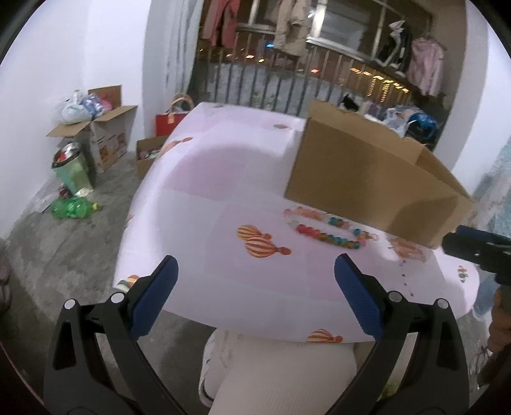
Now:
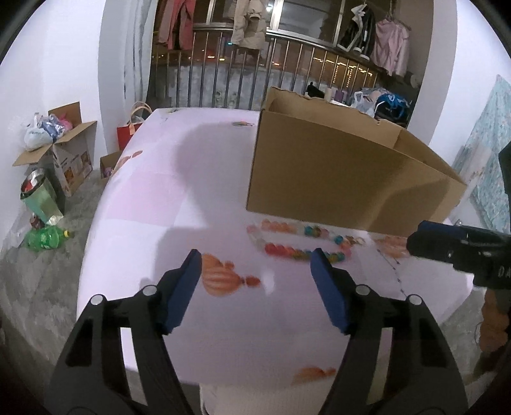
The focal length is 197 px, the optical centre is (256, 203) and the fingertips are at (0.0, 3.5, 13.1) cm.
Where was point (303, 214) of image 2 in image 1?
[330, 208]
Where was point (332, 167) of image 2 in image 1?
[358, 171]
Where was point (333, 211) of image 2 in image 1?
[355, 209]
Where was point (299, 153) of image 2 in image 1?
[334, 156]
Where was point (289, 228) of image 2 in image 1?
[317, 216]
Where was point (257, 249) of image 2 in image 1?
[291, 228]
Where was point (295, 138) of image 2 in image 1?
[333, 144]
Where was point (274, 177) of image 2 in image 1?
[311, 172]
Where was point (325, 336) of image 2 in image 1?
[340, 308]
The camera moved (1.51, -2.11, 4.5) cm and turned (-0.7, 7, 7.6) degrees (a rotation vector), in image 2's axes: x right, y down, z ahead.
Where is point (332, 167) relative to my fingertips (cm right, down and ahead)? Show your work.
Match in image 1: (358, 171)
Lens distortion: too large to triangulate
Estimated depth ≈ 17.0 cm
Right of the camera ≈ 7.0 cm
Down from the camera ≈ -3.3 cm
Offset = (right, down, depth) - fingertips = (7.0, -3.3, 17.0) - (0.0, 3.5, 13.1) = (7.0, -6.8, 3.9) cm
Is that point where the fingertips would close? no
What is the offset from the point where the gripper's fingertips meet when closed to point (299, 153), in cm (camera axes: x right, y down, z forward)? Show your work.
Match in image 1: (334, 156)
Lens distortion: small
Corrected for the turn = (334, 156) rotated by (0.7, -7, -7.6) degrees = (301, 147)
Disparity in y = 147 - 153 = -6 px, too small to triangulate
Estimated depth ≈ 16.6 cm
Right of the camera ≈ 3.7 cm
Down from the camera ≈ -4.4 cm
Offset = (right, down, depth) - fingertips = (3.7, -4.4, 16.6) - (0.0, 3.5, 13.1) = (3.7, -7.9, 3.5) cm
Is that point where the fingertips would close? no
